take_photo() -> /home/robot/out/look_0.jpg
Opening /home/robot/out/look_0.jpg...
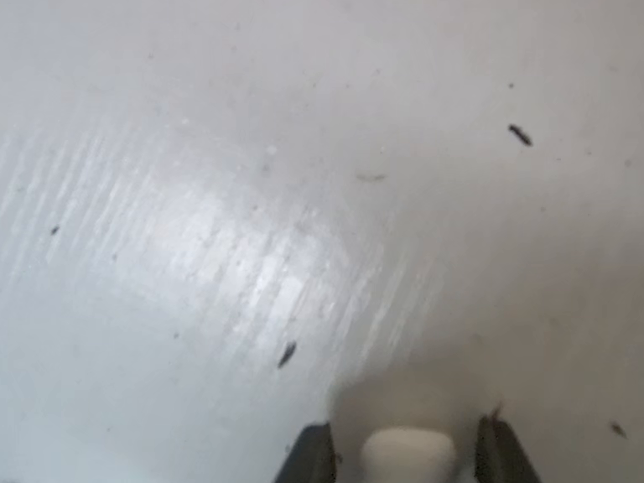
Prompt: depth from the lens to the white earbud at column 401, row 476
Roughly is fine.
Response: 100 millimeters

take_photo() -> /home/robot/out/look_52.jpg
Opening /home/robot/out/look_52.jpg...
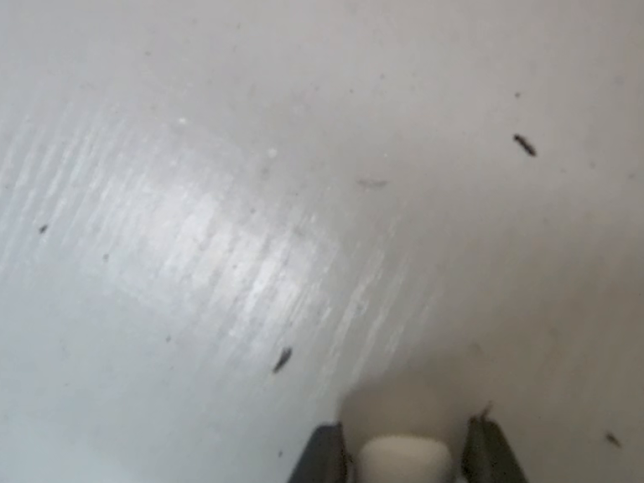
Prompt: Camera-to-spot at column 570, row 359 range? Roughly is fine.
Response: 94 millimeters

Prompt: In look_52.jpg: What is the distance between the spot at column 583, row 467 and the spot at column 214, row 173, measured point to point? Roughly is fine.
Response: 78 millimeters

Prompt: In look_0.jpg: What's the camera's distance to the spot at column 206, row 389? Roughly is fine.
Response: 111 millimeters

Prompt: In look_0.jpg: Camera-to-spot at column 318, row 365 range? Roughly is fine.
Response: 106 millimeters

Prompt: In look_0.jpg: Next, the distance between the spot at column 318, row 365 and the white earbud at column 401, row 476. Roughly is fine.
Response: 22 millimeters

